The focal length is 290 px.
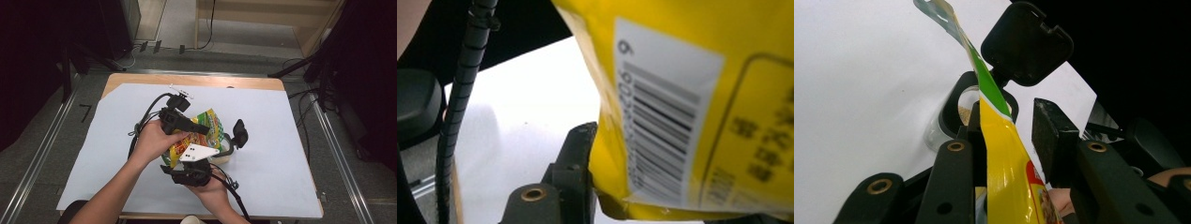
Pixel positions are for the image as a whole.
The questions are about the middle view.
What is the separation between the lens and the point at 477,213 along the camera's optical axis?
0.743 feet

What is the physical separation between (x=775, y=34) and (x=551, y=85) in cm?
30.1

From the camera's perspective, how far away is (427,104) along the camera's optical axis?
235 millimetres

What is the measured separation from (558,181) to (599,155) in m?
0.013

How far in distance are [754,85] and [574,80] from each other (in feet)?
0.956

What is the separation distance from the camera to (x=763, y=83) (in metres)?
0.039

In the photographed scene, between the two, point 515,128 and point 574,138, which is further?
point 515,128

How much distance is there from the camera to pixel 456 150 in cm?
28.5

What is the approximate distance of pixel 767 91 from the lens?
0.127 ft

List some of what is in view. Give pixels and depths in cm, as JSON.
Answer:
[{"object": "yellow barcoded pouch", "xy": [754, 92], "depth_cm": 4.0}]

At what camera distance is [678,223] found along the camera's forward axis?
18.2 centimetres

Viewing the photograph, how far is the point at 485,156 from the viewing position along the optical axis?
0.270 m

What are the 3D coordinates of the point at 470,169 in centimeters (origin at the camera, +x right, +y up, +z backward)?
(-10.8, -5.1, -26.3)

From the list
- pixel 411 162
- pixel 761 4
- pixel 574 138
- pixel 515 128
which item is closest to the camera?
pixel 761 4

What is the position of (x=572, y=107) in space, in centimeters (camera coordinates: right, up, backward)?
(-2.2, 0.4, -29.3)

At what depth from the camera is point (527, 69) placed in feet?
1.187
